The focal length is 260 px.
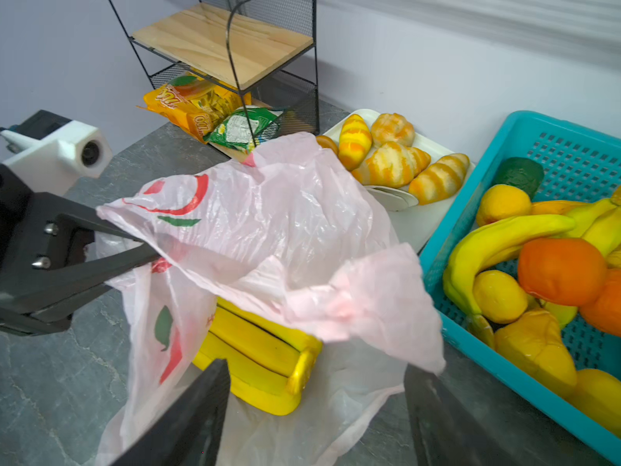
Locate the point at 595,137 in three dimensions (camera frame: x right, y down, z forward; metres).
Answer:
(0.382, -0.120, 0.336)

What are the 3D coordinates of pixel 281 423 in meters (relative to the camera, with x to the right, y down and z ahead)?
(-0.031, 0.194, 0.292)

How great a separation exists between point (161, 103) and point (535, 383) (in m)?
0.627

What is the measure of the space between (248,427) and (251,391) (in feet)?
0.226

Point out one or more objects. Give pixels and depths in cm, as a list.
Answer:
- teal basket (544, 133): 36.9 cm

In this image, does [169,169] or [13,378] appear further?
[169,169]

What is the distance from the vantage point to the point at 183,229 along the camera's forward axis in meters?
0.171

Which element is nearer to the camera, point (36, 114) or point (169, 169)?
point (36, 114)

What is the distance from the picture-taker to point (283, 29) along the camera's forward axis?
41.4 cm

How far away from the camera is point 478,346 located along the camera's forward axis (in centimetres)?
22.0

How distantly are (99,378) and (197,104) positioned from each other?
432 mm

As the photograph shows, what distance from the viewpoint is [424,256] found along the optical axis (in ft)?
0.867

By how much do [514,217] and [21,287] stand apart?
43.9cm

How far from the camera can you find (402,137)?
0.454 metres

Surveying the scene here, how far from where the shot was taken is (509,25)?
34.3 centimetres

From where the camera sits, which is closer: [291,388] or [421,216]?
[291,388]

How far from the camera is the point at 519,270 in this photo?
0.299m

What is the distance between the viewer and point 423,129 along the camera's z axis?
1.695 feet
